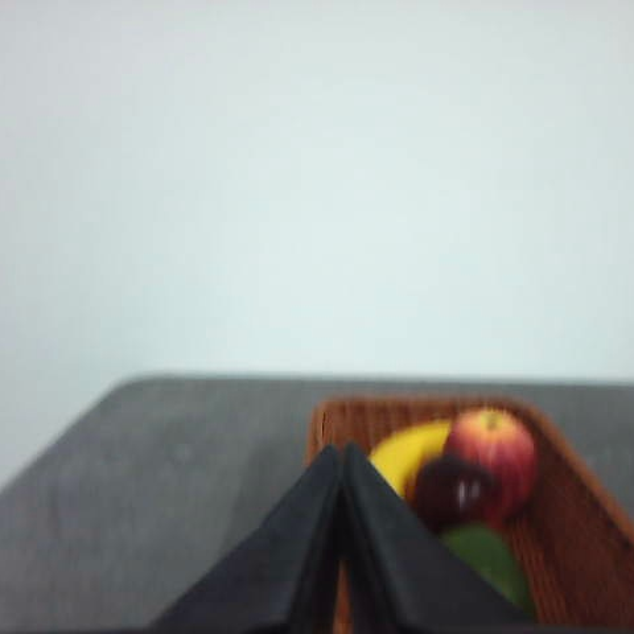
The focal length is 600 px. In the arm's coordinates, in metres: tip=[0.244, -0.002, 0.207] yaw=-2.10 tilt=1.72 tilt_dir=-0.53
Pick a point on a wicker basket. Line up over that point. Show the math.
Wicker basket: pixel (597, 528)
Where the gripper would land: below the picture
Error right in the picture ≈ 0.147 m
Error up in the picture ≈ 0.205 m
Picture right, in the arm's axes = (cos(yaw), sin(yaw)) = (cos(-2.10), sin(-2.10)) = (-0.505, -0.863)
Picture up, in the arm's axes = (-sin(yaw), cos(yaw)) = (0.863, -0.505)
Move = error right × picture right + error up × picture up = 0.147 × (-0.505, -0.863) + 0.205 × (0.863, -0.505) = (0.103, -0.230) m
Target = tip + move = (0.244, -0.002) + (0.103, -0.230) = (0.347, -0.232) m
Distance to move = √(0.103² + (-0.230)²) = 0.252 m
Lined up already (within 0.02 m)? 0.252 ≥ 0.02, so no
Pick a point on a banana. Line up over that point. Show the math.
Banana: pixel (408, 455)
Where the gripper would land: below the picture
Error right in the picture ≈ 0.044 m
Error up in the picture ≈ 0.277 m
Picture right, in the arm's axes = (cos(yaw), sin(yaw)) = (cos(-2.10), sin(-2.10)) = (-0.505, -0.863)
Picture up, in the arm's axes = (-sin(yaw), cos(yaw)) = (0.863, -0.505)
Move = error right × picture right + error up × picture up = 0.044 × (-0.505, -0.863) + 0.277 × (0.863, -0.505) = (0.217, -0.178) m
Target = tip + move = (0.244, -0.002) + (0.217, -0.178) = (0.461, -0.180) m
Distance to move = √(0.217² + (-0.178)²) = 0.281 m
Lined up already (within 0.02 m)? 0.281 ≥ 0.02, so no
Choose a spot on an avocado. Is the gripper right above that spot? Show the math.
Avocado: pixel (492, 562)
Where the gripper would land: below the picture
Error right in the picture ≈ 0.071 m
Error up in the picture ≈ 0.149 m
Picture right, in the arm's axes = (cos(yaw), sin(yaw)) = (cos(-2.10), sin(-2.10)) = (-0.505, -0.863)
Picture up, in the arm's axes = (-sin(yaw), cos(yaw)) = (0.863, -0.505)
Move = error right × picture right + error up × picture up = 0.071 × (-0.505, -0.863) + 0.149 × (0.863, -0.505) = (0.093, -0.137) m
Target = tip + move = (0.244, -0.002) + (0.093, -0.137) = (0.337, -0.139) m
Distance to move = √(0.093² + (-0.137)²) = 0.166 m
Lined up (within 0.02 m)? 0.166 ≥ 0.02, so no
